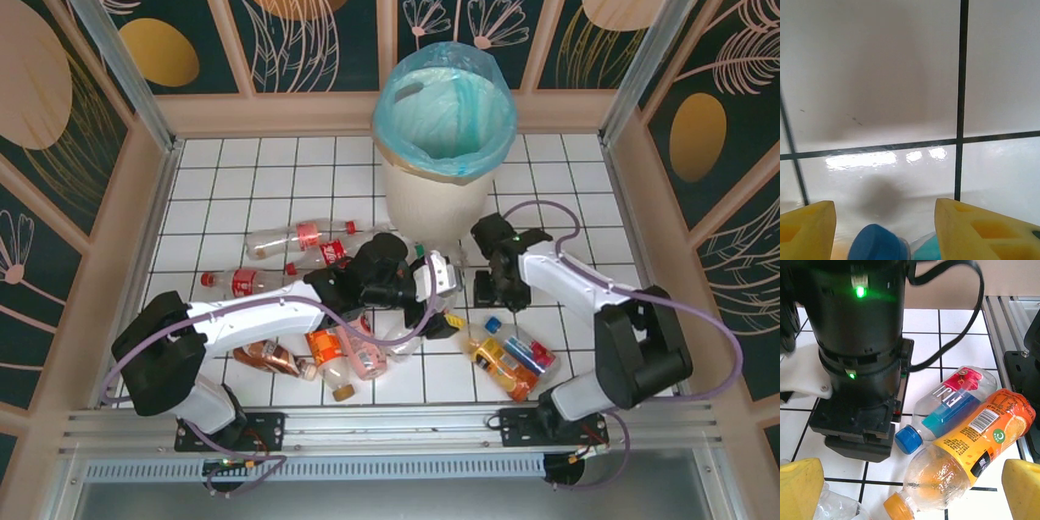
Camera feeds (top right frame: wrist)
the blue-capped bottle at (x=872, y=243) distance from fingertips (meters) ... 0.028
